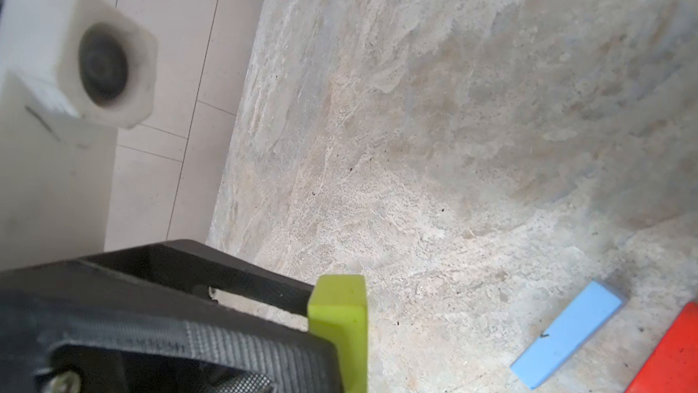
Looking at the front of a transparency of this image, is the blue block at (596, 303) on the left or right of the lime green block at (337, 312)? Answer: right
With the origin at the blue block at (596, 303) and x increasing to the right in the image, is the lime green block at (337, 312)'s x coordinate negative or positive? Answer: negative
In a depth map coloured red for near and blue for far, would the lime green block at (337, 312) be redder than the blue block at (596, 303)? Answer: yes
